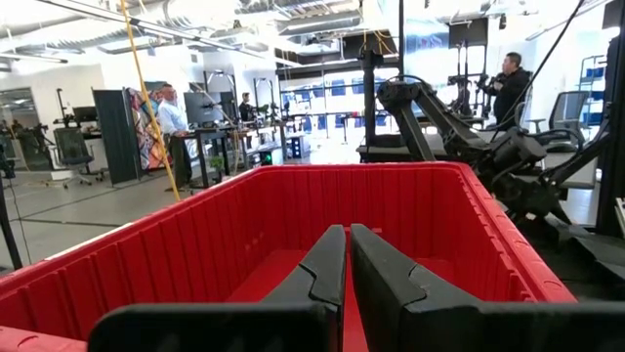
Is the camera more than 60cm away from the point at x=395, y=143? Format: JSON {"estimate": true}
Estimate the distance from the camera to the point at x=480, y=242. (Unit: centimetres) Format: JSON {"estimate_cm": 36}
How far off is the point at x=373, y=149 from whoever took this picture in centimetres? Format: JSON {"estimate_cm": 133}
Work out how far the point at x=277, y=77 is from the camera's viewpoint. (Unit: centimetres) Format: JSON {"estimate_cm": 609}
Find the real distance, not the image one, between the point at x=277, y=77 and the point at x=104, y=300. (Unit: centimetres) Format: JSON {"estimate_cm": 614}
